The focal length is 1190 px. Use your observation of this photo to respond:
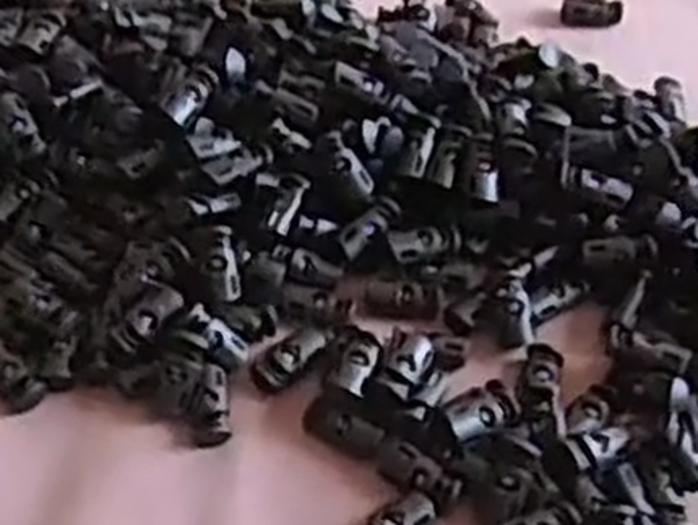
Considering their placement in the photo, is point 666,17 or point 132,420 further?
point 666,17

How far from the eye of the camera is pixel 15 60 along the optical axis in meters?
0.453

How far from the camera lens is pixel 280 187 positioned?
437mm

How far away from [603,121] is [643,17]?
109 millimetres

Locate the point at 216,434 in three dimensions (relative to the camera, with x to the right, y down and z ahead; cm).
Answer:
(-4.4, 5.7, 39.0)

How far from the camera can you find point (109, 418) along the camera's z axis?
39.9 centimetres

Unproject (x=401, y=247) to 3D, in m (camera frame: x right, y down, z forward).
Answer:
(0.019, -0.005, 0.434)

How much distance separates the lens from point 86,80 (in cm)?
44.6

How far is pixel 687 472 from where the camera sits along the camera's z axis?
1.290 feet

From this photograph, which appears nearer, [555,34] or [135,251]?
[135,251]

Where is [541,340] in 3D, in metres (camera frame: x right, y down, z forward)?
(0.068, 0.028, 0.430)

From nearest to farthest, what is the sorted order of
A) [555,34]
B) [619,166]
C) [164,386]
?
[164,386]
[619,166]
[555,34]

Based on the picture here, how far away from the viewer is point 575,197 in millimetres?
441

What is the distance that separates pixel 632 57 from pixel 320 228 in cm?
18.8

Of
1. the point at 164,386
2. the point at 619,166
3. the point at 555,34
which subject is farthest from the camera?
the point at 555,34

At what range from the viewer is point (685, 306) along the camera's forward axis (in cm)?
43.0

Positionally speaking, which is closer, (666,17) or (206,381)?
(206,381)

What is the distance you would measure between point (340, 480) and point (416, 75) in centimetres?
16.0

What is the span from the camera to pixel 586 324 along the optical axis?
1.426 feet

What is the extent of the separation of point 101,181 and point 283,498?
14.0 cm

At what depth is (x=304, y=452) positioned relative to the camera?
39.5 centimetres

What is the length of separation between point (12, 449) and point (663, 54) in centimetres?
33.2

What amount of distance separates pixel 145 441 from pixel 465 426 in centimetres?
10.6
